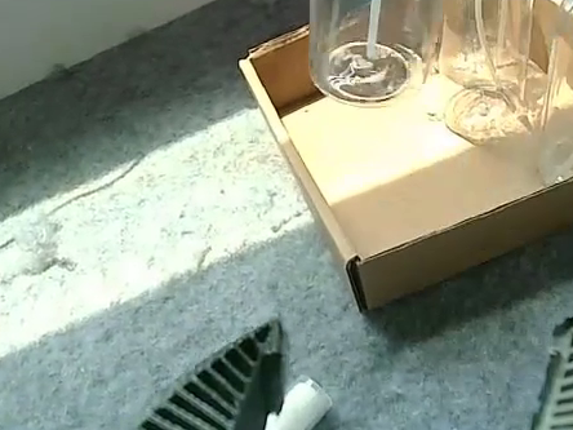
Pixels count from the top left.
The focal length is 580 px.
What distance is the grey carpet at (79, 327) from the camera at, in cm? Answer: Around 28.9 cm.
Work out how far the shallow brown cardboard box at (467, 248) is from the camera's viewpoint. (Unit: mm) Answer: Around 238 mm.
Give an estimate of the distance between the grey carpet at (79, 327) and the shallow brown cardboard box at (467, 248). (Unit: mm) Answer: Around 189 mm.
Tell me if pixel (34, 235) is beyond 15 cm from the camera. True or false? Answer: True.
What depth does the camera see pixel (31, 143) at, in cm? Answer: Around 39.0 cm.
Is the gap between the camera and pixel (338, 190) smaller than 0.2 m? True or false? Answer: False.
